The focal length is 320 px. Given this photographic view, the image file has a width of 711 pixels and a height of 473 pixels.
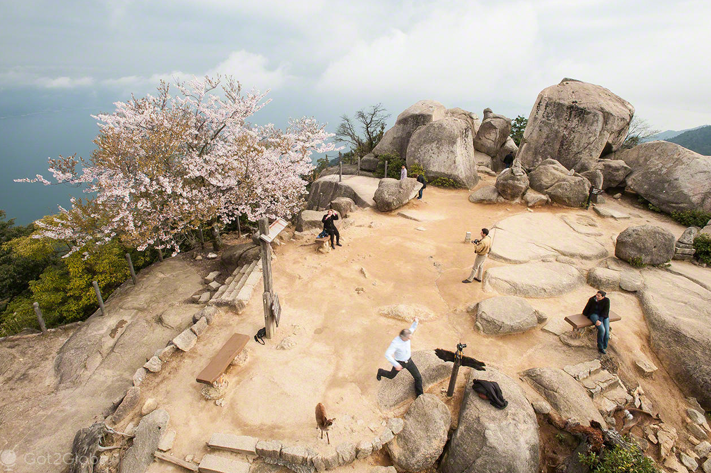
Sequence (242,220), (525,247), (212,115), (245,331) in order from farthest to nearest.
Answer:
1. (242,220)
2. (212,115)
3. (525,247)
4. (245,331)

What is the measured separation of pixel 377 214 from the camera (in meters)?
16.6

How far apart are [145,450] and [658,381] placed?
1143 centimetres

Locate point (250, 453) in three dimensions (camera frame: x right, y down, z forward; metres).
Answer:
(-1.88, 3.89, 5.88)

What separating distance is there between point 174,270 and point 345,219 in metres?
8.11

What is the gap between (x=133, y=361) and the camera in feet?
34.1

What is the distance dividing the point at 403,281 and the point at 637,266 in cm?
823

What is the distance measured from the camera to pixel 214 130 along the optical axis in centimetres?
1564

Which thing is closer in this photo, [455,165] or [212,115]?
[212,115]

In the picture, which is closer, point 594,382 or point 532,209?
point 594,382

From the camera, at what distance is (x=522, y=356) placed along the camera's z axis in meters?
7.83

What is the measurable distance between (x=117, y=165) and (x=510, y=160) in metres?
23.6

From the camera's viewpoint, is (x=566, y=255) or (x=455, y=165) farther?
(x=455, y=165)

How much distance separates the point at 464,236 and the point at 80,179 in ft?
52.7

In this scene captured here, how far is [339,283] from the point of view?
10778 millimetres

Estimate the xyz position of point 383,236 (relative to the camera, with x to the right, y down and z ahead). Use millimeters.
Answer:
(1251, 0, 14058)

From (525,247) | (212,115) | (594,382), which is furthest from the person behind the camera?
(212,115)

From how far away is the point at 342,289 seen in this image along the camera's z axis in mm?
10512

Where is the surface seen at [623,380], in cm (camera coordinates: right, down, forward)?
(630, 336, 757)

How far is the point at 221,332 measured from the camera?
8.94 m

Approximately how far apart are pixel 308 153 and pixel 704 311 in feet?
55.7

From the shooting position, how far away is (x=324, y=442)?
19.6ft

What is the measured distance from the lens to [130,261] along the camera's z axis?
13.7m
